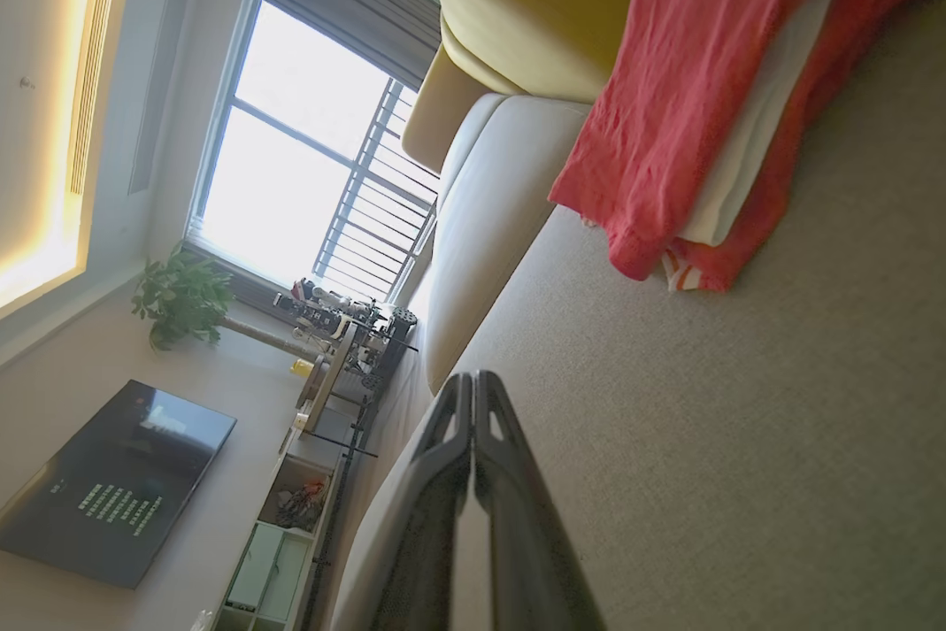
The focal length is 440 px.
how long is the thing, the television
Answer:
1.00m.
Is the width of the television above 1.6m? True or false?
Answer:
False.
